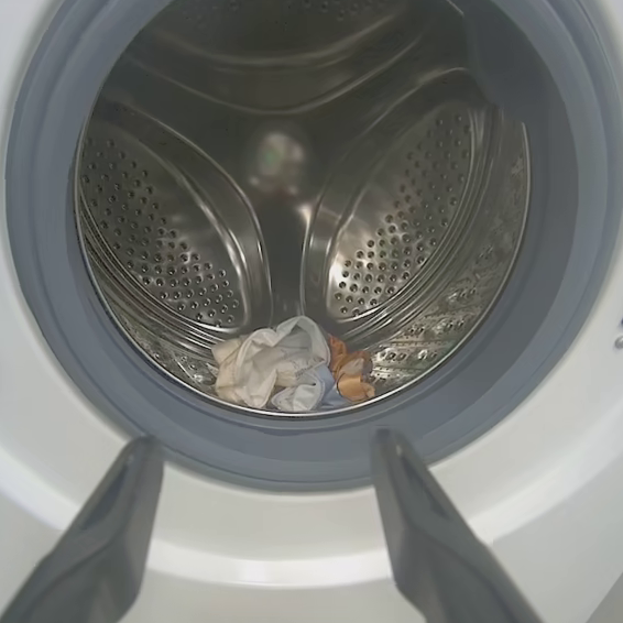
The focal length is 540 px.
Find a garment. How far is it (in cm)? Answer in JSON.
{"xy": [264, 360], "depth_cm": 45.9}
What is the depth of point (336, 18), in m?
0.497
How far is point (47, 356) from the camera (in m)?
0.309
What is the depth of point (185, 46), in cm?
51.6
